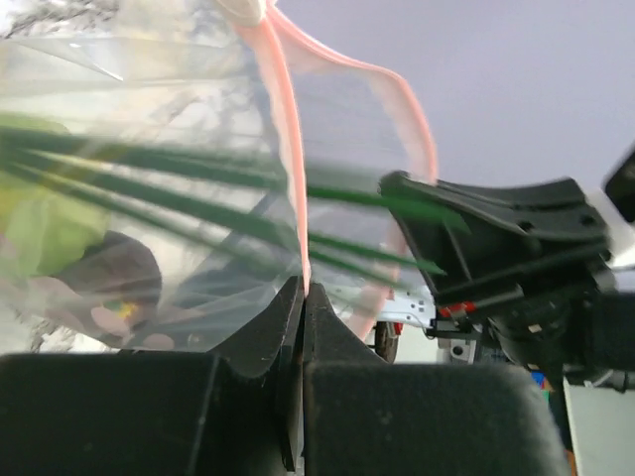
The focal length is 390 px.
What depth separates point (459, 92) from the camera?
0.610 m

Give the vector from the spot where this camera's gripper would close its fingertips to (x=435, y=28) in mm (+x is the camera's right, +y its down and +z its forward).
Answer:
(177, -337, 422)

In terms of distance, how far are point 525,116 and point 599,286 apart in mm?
478

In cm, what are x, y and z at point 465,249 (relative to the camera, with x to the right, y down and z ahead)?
(8.5, 0.4, 22.6)

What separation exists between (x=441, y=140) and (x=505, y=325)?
1.525ft

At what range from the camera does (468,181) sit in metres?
0.689

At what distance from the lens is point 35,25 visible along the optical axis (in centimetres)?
35.6

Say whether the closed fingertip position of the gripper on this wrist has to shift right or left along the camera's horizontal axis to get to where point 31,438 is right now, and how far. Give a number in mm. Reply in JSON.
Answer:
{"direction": "left", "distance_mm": 16}

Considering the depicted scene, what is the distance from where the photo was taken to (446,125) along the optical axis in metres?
0.644

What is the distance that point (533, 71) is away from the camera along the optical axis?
1.837 feet

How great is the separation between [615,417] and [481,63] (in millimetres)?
2690

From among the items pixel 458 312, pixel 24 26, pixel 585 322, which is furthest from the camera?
pixel 24 26

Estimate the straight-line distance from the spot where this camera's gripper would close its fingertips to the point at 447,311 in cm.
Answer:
12.6

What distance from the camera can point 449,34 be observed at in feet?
1.868

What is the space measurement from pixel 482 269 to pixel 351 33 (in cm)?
51.9

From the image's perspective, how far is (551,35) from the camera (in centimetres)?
53.0

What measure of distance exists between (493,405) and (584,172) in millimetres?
726

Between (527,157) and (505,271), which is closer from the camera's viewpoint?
(505,271)

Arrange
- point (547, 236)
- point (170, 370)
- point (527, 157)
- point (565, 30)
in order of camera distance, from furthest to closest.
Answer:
point (527, 157), point (565, 30), point (547, 236), point (170, 370)

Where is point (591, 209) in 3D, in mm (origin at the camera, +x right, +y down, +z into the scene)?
(152, -19, 215)

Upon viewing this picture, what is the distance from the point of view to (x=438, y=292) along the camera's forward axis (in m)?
0.237

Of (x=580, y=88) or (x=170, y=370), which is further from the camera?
(x=580, y=88)

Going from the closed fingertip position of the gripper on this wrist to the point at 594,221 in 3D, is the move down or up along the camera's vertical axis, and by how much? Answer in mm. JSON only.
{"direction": "up", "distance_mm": 30}

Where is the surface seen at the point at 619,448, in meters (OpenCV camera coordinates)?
(1.723, 1.186, 2.218)

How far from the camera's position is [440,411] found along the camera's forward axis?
0.031 meters

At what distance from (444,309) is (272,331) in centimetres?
17.2

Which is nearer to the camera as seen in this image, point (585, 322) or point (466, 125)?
point (585, 322)
